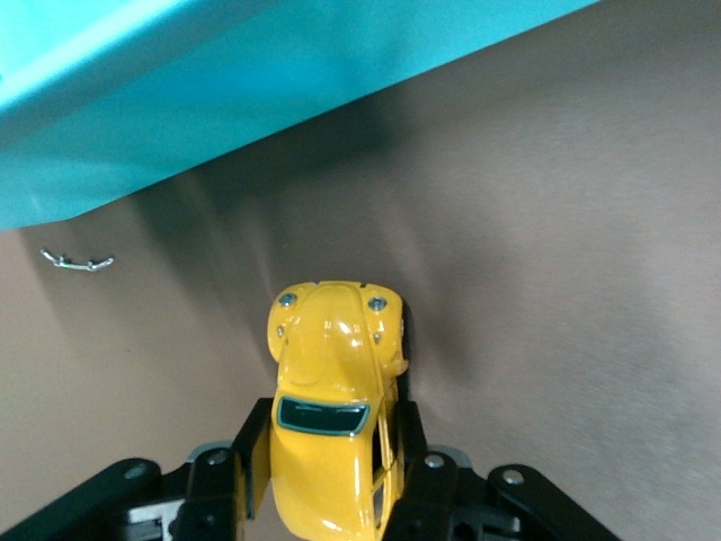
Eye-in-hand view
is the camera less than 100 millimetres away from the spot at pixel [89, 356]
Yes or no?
no
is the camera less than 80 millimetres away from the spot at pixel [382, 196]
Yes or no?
no
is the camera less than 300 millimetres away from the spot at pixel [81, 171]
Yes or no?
yes
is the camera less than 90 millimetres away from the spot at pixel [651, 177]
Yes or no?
no
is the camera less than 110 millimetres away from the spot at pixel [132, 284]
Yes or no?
no
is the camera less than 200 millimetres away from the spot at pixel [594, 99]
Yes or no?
yes
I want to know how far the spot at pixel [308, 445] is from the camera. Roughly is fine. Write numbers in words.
one hundred thirty-two millimetres
